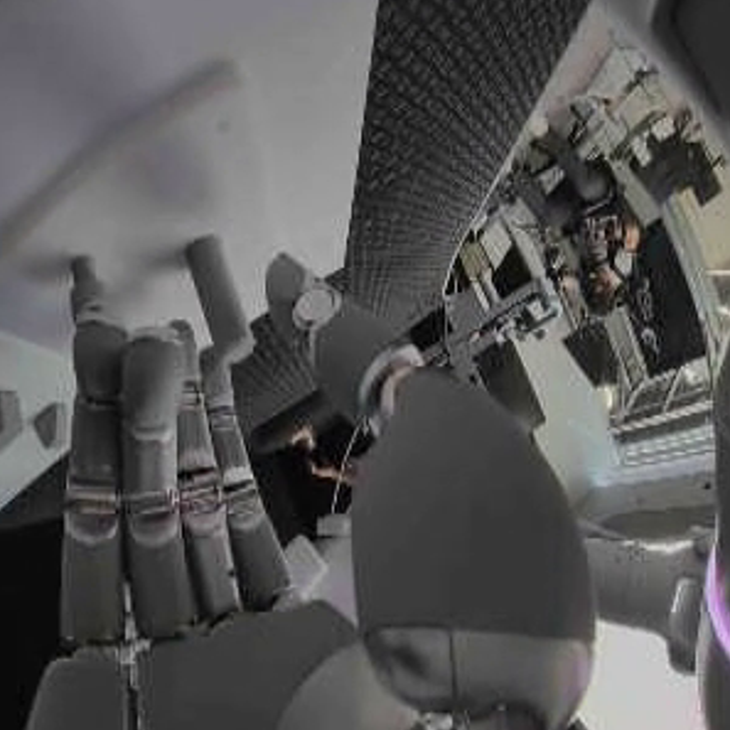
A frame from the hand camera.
(1) If you measured straight from the spot at [180, 180] to the spot at [303, 116] with a ruler, what would you get? Tell me briefly.
Solution: 54mm or so.
(2) Can you tell how far the spot at [583, 261] is from the camera? Tell me briefly.
Solution: Maybe 2429mm.
(3) What's the depth to the spot at [207, 124]? Tell me briefly.
Solution: Its depth is about 94mm.
(4) What's the range from the camera to the spot at [303, 116]? Tell me briefly.
Solution: 124mm or so.
(5) At what distance from the camera does the spot at [254, 205] appear? Tell me briefly.
Solution: Approximately 145mm.
(6) What distance separates the spot at [571, 480] from the camera? Tell me briefly.
Solution: Roughly 3276mm.
